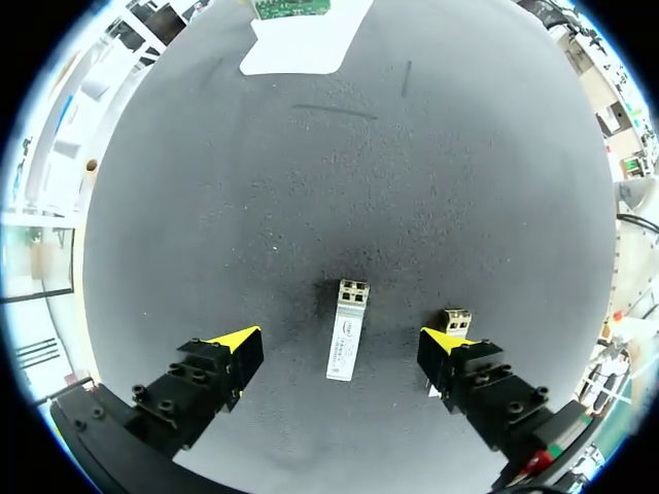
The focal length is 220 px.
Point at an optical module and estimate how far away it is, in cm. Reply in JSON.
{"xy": [346, 329], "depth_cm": 10.5}
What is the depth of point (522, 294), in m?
0.107
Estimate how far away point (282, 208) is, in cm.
11.5
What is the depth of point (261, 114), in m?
0.116
